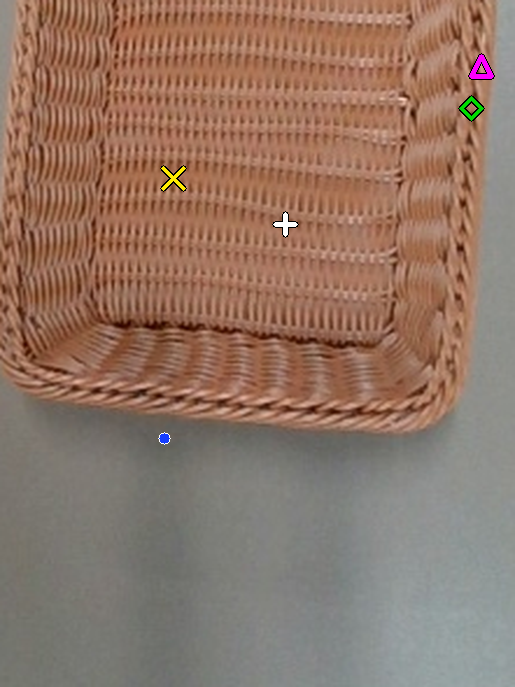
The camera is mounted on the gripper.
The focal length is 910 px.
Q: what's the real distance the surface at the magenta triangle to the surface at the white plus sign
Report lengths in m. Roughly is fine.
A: About 0.14 metres, straight-line.
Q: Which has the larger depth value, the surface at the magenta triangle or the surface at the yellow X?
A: The surface at the yellow X is farther.
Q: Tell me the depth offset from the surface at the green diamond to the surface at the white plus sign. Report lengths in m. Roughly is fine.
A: The surface at the white plus sign sits 0.07 metres further back.
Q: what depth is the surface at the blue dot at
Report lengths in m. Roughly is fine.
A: Around 0.53 metres.
